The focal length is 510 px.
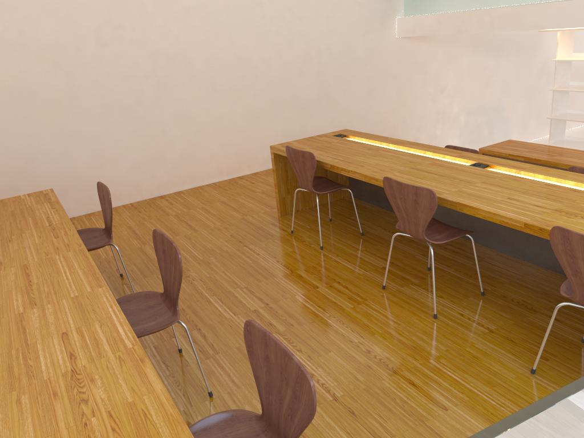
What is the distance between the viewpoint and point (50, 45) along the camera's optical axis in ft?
14.3

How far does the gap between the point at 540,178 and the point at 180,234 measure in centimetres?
265

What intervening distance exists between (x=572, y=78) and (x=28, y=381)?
9007 mm

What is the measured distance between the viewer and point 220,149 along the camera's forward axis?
5.40m

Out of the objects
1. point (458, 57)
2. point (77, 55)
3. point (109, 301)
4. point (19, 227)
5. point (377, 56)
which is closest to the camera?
point (109, 301)

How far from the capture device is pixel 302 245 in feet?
12.0

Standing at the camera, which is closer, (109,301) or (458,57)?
(109,301)

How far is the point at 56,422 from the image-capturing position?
1.28 metres

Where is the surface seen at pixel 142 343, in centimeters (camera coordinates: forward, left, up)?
(267, 79, -66)

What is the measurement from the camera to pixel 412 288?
9.62 feet

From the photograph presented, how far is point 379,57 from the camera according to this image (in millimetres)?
6142

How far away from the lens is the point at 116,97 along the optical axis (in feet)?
15.5

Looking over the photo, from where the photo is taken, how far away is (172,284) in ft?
7.11

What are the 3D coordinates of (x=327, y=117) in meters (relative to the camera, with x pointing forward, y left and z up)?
(5.98, -0.41, 1.20)

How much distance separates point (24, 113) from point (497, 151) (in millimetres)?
4643

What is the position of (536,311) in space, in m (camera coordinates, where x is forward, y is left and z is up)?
(2.59, -1.26, -0.48)

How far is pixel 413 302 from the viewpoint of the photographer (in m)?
2.79

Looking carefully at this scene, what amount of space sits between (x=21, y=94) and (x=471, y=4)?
4.46 m

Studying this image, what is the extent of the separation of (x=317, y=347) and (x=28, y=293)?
1.31 metres

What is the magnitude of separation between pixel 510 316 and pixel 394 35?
14.8 feet

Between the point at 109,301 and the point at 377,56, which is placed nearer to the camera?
the point at 109,301

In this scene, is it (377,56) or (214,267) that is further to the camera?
(377,56)

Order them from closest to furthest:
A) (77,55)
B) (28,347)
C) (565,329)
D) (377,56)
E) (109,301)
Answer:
1. (28,347)
2. (109,301)
3. (565,329)
4. (77,55)
5. (377,56)
